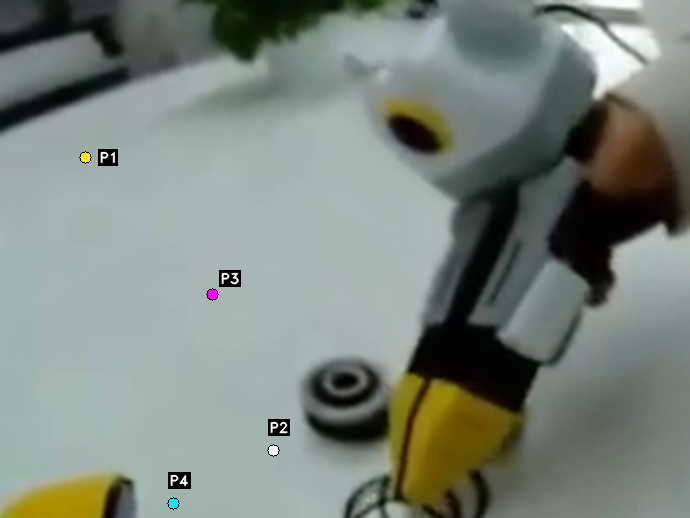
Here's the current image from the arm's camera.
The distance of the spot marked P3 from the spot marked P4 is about 0.168m.
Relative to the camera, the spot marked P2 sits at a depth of 0.242m.
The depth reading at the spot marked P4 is 0.218m.
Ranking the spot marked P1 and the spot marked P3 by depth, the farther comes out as the spot marked P1.
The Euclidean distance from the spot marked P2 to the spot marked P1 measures 0.614m.
